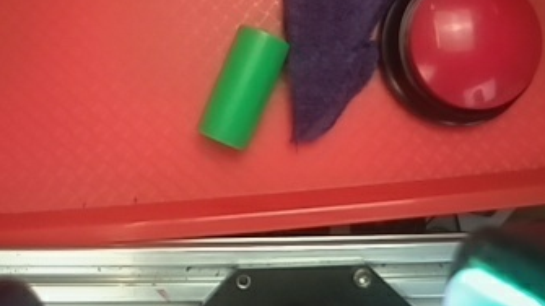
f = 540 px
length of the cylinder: 6.2cm
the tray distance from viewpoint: 29.3cm
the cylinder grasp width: 2.9cm
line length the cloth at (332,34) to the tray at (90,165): 14.9cm
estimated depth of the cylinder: 27.7cm
